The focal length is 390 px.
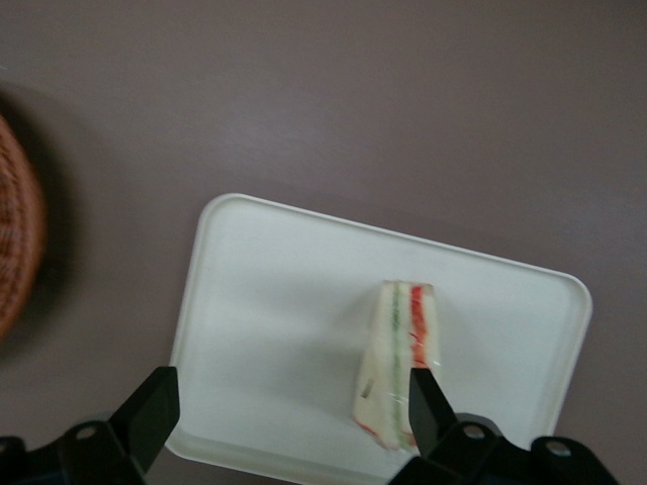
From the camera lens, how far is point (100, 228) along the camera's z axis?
1.212 feet

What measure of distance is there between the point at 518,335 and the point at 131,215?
390mm

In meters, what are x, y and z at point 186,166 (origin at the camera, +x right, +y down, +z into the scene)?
(-0.131, -0.076, 0.366)

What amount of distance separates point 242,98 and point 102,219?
17.4 centimetres

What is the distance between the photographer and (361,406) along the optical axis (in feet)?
1.244

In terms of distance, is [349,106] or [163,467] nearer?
[349,106]

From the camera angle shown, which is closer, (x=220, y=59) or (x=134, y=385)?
(x=220, y=59)

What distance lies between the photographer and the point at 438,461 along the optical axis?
0.090 metres

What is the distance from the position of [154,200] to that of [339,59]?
21.7 cm

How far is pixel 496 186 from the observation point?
0.371 meters

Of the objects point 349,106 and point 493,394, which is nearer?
point 349,106

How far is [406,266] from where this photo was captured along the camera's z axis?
1.233 feet

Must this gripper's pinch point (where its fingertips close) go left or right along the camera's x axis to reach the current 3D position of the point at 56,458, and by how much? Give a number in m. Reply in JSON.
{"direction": "left", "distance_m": 0.055}

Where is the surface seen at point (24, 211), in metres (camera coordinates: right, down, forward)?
(-0.240, -0.029, 0.310)

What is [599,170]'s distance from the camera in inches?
14.57

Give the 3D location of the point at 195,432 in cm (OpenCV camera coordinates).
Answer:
(-13.0, 18.4, 38.8)

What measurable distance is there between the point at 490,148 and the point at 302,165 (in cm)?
17.7

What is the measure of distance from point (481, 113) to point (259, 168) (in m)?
0.214

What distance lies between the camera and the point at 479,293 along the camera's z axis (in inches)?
14.92

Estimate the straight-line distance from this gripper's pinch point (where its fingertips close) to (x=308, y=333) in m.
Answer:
0.219

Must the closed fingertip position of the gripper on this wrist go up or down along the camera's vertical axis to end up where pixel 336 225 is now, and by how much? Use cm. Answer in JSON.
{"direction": "up", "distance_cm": 7.3}

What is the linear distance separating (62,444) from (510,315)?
0.375m

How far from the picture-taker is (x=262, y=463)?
39.0cm

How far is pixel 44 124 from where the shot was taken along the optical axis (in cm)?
36.0

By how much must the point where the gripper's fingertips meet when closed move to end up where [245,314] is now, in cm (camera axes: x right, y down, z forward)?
(-6.6, 1.2, 21.4)
